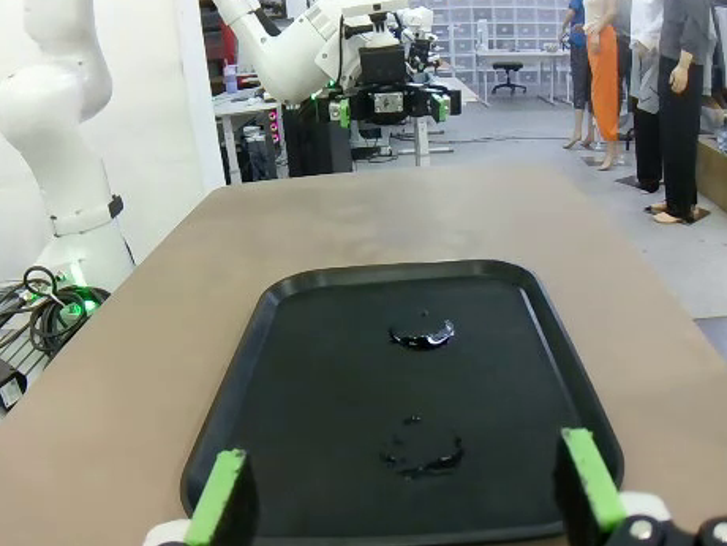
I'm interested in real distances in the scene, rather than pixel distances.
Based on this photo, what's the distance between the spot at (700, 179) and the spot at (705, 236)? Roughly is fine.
755 mm
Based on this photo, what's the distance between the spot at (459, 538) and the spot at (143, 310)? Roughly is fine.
415 mm
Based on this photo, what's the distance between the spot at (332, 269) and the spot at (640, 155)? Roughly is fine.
3241 mm
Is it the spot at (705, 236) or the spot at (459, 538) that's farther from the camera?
the spot at (705, 236)
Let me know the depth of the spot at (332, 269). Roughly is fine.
561 mm
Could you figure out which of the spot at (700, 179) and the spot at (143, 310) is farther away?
the spot at (700, 179)
